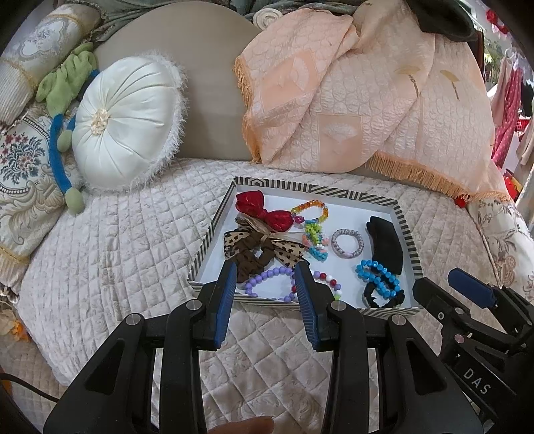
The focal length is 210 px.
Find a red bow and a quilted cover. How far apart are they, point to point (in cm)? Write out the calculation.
Red bow: at (249, 204), depth ~ 32.6 cm
Quilted cover: at (115, 259), depth ~ 29.0 cm
Gap across the image ~ 25.6 cm
Depth gap = 32.6 - 29.0 = 3.6 cm
Distance = sqrt(gap across the image**2 + depth gap**2) = sqrt(25.6**2 + 3.6**2) = 25.9 cm
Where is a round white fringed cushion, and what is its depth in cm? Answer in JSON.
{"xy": [126, 133], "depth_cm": 35.4}
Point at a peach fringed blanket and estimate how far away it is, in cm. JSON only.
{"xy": [338, 94], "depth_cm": 36.6}
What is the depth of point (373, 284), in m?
0.256
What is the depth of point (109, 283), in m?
0.255
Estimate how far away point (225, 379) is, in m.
0.179
